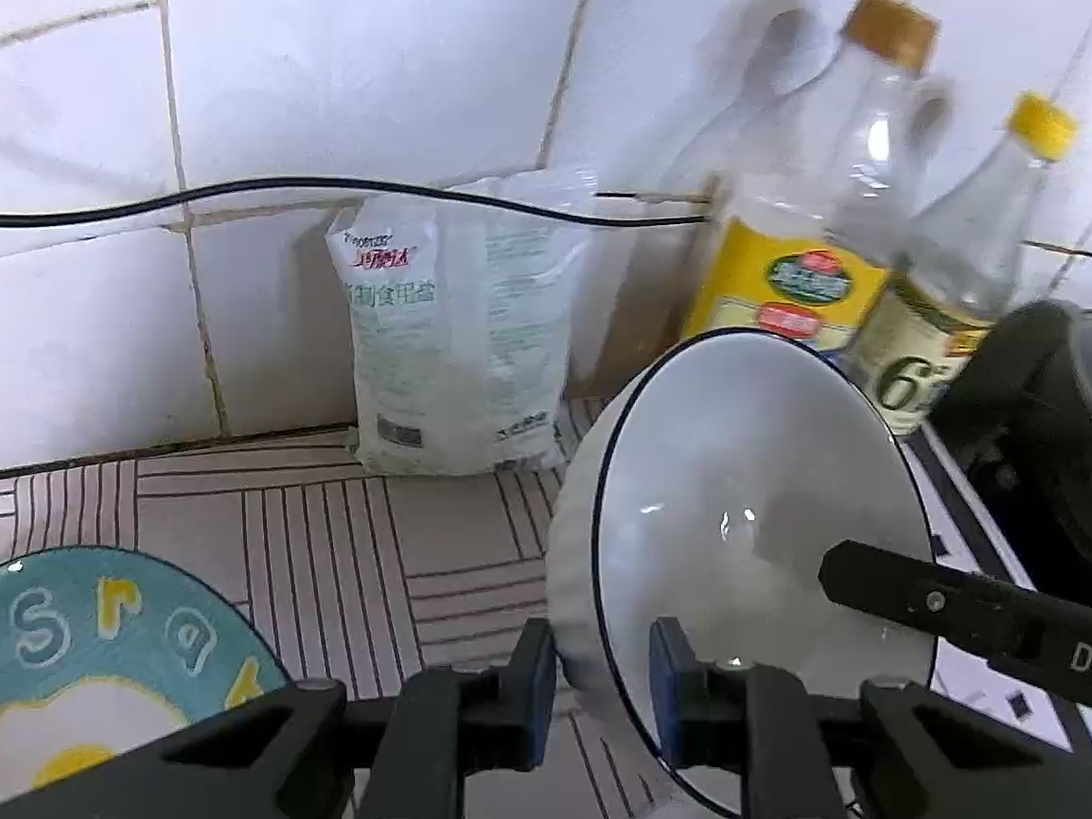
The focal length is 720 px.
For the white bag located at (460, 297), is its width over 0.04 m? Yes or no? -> yes
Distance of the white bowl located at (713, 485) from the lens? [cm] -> I'd say 18 cm.
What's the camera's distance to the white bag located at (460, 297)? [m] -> 0.26 m from the camera.
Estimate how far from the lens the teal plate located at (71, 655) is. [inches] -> It's 8 in away.
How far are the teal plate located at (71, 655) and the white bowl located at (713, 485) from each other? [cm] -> 24 cm
